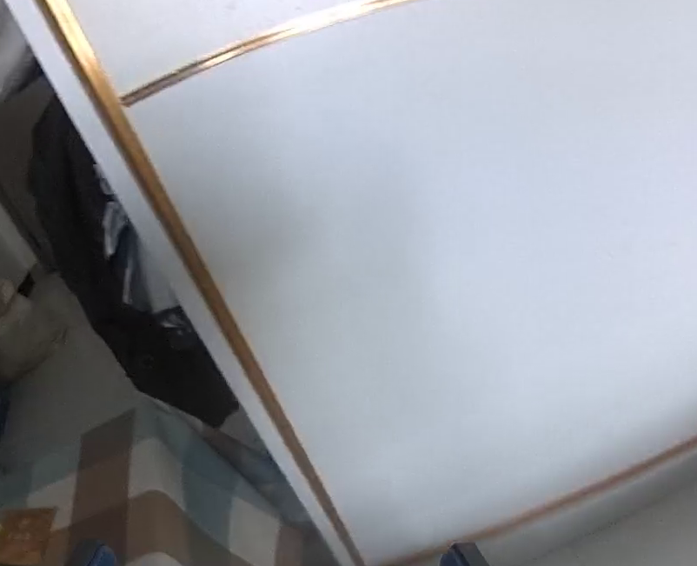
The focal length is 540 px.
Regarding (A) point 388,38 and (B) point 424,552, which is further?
(B) point 424,552

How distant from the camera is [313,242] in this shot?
0.365m

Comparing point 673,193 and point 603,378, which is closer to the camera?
point 673,193

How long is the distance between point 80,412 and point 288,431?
1129 millimetres

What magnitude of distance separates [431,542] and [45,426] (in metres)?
1.215

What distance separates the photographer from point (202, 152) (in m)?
0.320

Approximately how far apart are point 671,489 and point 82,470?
0.756 metres

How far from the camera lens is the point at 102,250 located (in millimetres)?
511

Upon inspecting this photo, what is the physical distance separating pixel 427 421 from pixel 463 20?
0.332 meters

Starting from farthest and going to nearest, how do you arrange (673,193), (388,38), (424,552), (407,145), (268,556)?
(424,552) → (268,556) → (673,193) → (407,145) → (388,38)

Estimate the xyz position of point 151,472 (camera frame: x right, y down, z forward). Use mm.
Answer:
(-161, 152, 398)

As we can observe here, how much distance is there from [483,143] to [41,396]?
1.580m

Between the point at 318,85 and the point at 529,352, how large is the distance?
0.934ft

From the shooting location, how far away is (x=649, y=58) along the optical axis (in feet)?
1.124

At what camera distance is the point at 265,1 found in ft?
0.936

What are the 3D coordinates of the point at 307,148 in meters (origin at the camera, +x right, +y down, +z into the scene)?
(-0.024, -0.086, 0.333)

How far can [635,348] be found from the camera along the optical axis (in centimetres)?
47.9

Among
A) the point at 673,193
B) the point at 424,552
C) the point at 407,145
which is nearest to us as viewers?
the point at 407,145

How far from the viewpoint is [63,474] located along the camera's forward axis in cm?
43.2

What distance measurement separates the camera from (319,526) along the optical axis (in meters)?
0.502

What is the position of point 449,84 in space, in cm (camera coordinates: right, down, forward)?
(6.8, -13.2, 33.2)

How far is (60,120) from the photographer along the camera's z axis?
1.532 ft

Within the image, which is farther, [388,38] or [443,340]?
[443,340]
